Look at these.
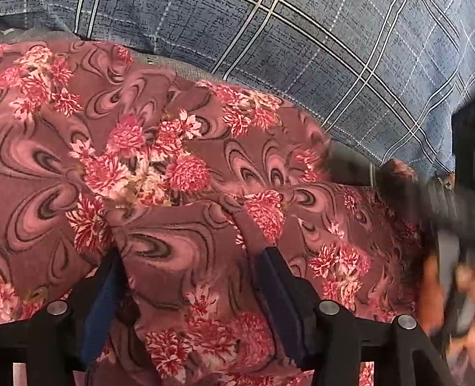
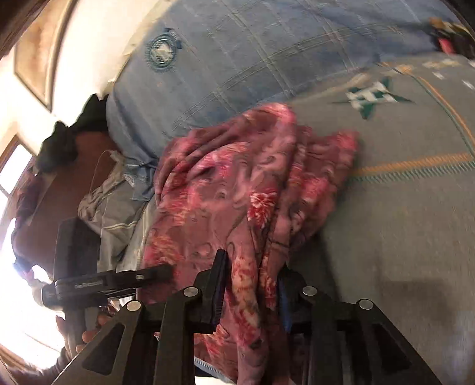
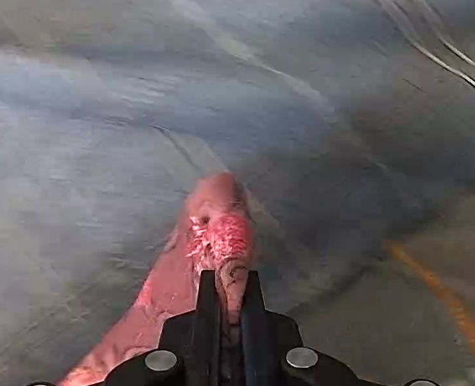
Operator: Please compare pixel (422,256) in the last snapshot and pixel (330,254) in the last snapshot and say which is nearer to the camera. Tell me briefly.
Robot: Pixel (422,256) in the last snapshot is closer to the camera.
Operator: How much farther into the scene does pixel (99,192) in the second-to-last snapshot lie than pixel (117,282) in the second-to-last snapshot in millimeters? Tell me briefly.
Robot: 521 mm more distance.
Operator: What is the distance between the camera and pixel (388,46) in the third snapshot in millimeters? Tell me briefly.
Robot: Maybe 198 mm.
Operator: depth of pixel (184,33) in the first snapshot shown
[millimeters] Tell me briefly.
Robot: Estimated at 229 mm.
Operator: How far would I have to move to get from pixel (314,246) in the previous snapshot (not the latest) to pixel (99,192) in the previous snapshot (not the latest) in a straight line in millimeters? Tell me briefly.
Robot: About 843 mm.
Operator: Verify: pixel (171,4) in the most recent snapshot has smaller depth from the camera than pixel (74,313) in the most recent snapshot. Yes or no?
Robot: Yes
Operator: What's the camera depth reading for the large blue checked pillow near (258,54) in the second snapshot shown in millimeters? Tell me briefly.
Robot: 343 mm, roughly.
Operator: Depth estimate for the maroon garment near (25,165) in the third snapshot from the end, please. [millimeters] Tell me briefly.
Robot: Roughly 100 mm from the viewpoint.
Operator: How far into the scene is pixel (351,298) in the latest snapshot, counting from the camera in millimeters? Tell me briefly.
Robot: It's 215 mm away.
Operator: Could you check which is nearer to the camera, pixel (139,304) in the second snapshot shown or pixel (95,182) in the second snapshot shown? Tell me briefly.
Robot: Pixel (139,304) in the second snapshot shown is the nearer one.
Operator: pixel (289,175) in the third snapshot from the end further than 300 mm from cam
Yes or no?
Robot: No
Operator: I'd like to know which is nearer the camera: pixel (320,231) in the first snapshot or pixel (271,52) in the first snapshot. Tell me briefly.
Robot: I'd say pixel (320,231) in the first snapshot.
